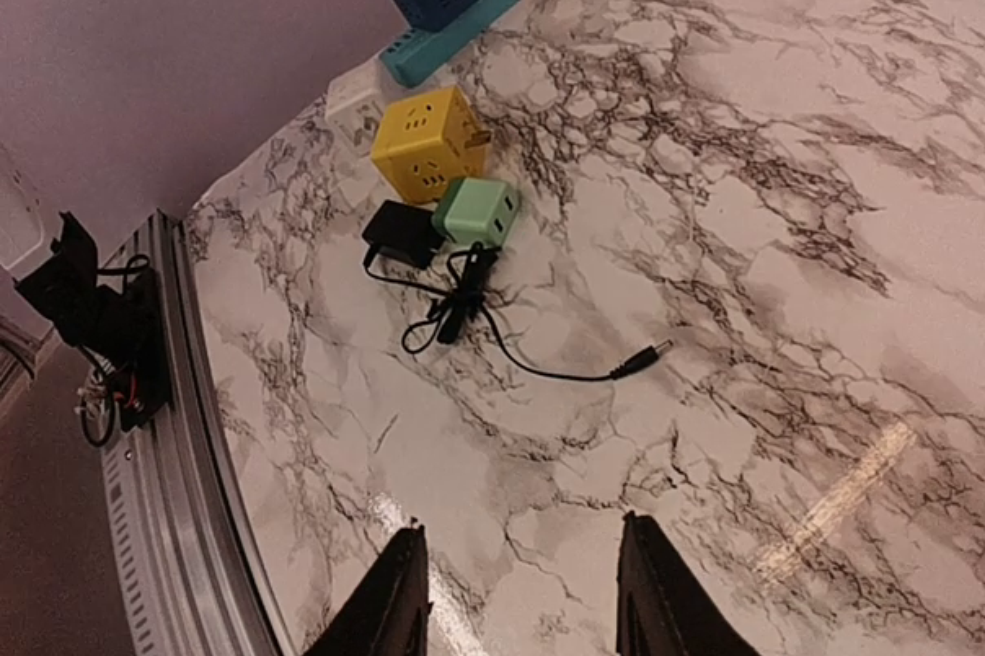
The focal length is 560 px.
In this wrist-cam shot, is the yellow cube socket on the left or the right side of the fingers? Answer in a sentence.
Aligning the TCP with the yellow cube socket requires a shift to the left.

12 centimetres forward along the gripper axis — would that still leave it short of the yellow cube socket?
yes

